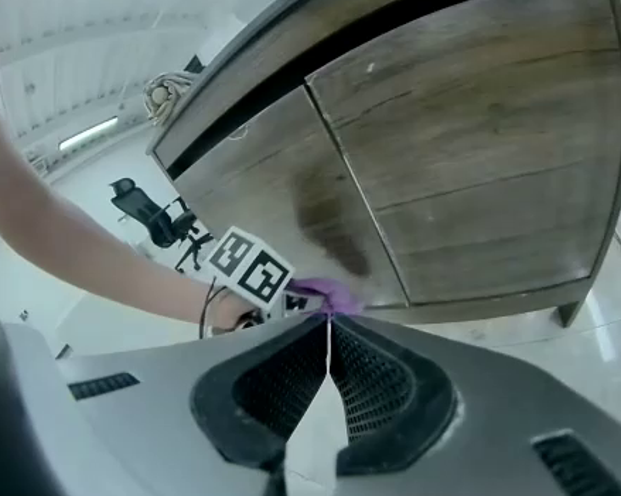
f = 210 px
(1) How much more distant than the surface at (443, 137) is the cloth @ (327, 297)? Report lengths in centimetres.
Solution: roughly 17.4 cm
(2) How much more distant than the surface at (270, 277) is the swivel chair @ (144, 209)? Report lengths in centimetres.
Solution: roughly 163.4 cm
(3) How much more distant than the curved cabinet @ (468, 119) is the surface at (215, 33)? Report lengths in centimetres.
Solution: roughly 205.3 cm
